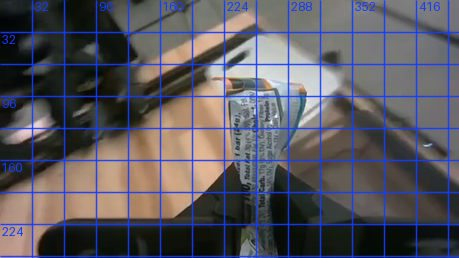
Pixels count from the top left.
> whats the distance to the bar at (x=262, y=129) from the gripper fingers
approx 0.032 metres
